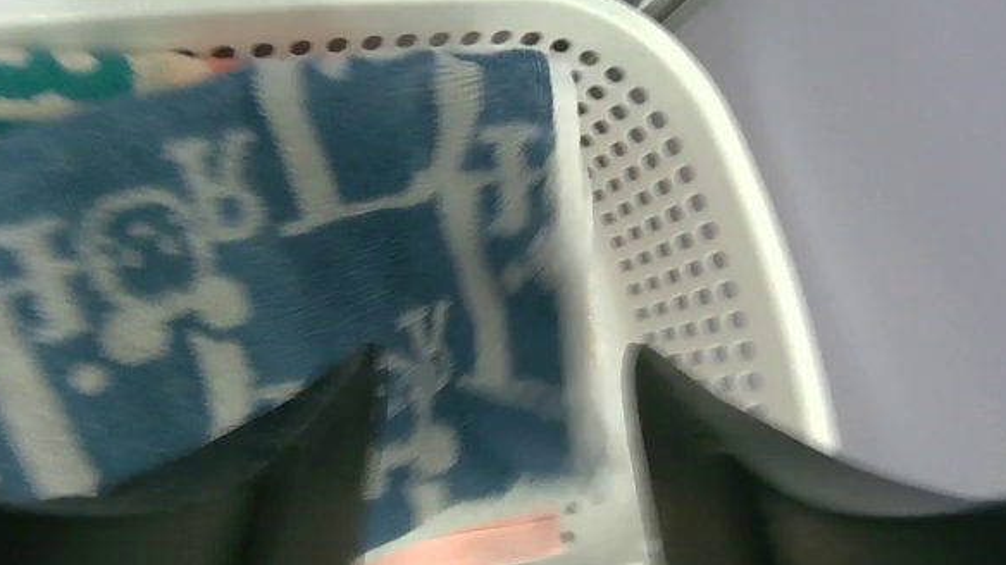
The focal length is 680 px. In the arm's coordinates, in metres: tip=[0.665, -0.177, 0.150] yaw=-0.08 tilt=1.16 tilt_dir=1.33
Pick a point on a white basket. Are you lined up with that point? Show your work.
White basket: at (701, 283)
Going straight down, the gripper lands at: (436, 386)
Gap right in the picture ≈ 0.102 m
Gap up in the picture ≈ 0.041 m
Picture right, in the arm's axes = (cos(yaw), sin(yaw)) = (cos(-0.08), sin(-0.08)) = (0.997, -0.080)
Picture up, in the arm's axes = (-sin(yaw), cos(yaw)) = (0.080, 0.997)
Move = gap right × picture right + gap up × picture up = 0.102 × (0.997, -0.080) + 0.041 × (0.080, 0.997) = (0.105, 0.033) m
Goal = tip + move = (0.665, -0.177) + (0.105, 0.033) = (0.770, -0.144) m
Length of the move = √(0.105² + 0.033²) = 0.110 m
Lined up (within 0.02 m)? 0.110 ≥ 0.02, so no
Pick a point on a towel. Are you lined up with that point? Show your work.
Towel: at (173, 255)
Going straight down, the gripper lands at: (436, 386)
Gap right in the picture ≈ -0.075 m
Gap up in the picture ≈ 0.031 m
Picture right, in the arm's axes = (cos(yaw), sin(yaw)) = (cos(-0.08), sin(-0.08)) = (0.997, -0.080)
Picture up, in the arm's axes = (-sin(yaw), cos(yaw)) = (0.080, 0.997)
Move = gap right × picture right + gap up × picture up = -0.075 × (0.997, -0.080) + 0.031 × (0.080, 0.997) = (-0.072, 0.037) m
Goal = tip + move = (0.665, -0.177) + (-0.072, 0.037) = (0.593, -0.140) m
Length of the move = √((-0.072)² + 0.037²) = 0.081 m
Lined up (within 0.02 m)? 0.081 ≥ 0.02, so no
